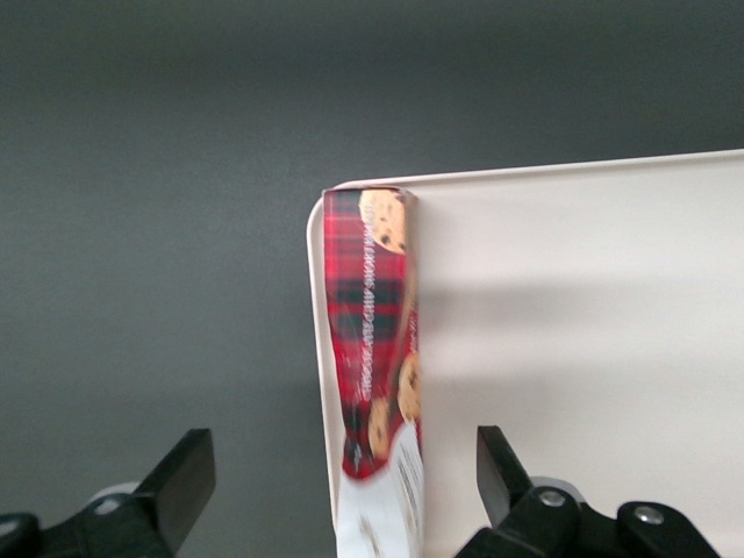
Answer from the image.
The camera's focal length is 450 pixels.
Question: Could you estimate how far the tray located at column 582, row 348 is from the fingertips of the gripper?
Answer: 19.6 centimeters in a straight line.

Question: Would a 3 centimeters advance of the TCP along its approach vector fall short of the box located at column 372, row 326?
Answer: yep

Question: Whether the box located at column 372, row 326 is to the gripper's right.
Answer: yep

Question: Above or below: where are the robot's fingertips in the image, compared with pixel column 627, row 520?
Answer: The robot's fingertips appear above pixel column 627, row 520 in the image.

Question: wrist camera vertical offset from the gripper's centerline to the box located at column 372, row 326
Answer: Estimate: 2.4 centimeters up.

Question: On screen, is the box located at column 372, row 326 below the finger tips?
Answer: Nope.

